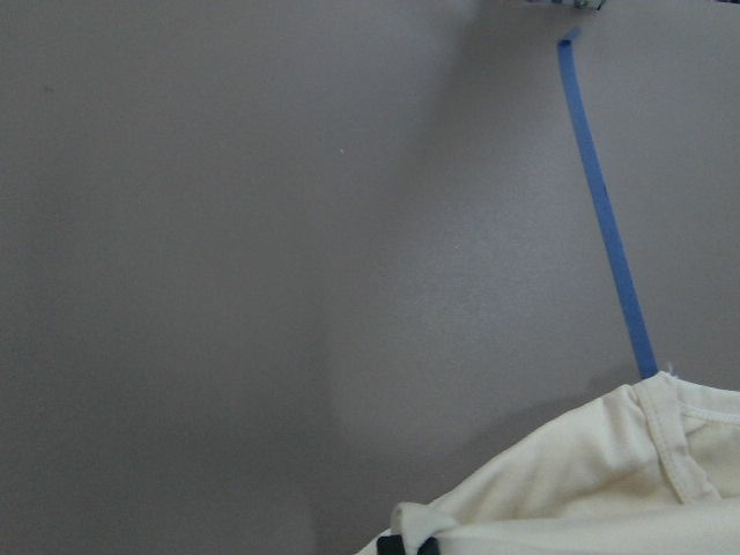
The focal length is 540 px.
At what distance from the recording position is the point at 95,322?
0.218 meters

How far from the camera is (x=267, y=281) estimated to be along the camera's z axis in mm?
237

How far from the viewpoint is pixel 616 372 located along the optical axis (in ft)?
0.814

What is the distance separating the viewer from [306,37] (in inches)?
11.71

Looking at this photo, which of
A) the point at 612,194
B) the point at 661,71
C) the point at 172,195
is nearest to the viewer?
the point at 172,195

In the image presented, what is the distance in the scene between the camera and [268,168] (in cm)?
26.0

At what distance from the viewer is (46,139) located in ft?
0.811

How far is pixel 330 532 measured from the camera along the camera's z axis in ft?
0.662

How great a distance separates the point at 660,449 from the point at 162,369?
211 mm

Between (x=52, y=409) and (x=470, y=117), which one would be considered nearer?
(x=52, y=409)

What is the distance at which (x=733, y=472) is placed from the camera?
23.5cm

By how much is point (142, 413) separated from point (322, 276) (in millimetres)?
92

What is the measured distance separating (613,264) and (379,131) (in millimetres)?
137

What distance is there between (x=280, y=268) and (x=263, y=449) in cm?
7.7

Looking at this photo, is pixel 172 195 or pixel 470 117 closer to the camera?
pixel 172 195

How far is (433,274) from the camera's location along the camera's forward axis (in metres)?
0.252

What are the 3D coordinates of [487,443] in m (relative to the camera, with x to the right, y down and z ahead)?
(0.049, 0.068, 0.225)

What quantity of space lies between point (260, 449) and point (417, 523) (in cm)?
6.6

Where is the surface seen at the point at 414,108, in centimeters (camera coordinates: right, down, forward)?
(2.4, -9.3, 29.0)

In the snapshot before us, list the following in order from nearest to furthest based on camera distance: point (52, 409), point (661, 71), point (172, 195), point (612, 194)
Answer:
point (52, 409) < point (172, 195) < point (612, 194) < point (661, 71)

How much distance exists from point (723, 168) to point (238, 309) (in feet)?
0.933

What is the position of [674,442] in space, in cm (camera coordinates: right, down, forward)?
(13.1, 7.0, 23.2)

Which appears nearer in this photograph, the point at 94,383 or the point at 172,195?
the point at 94,383
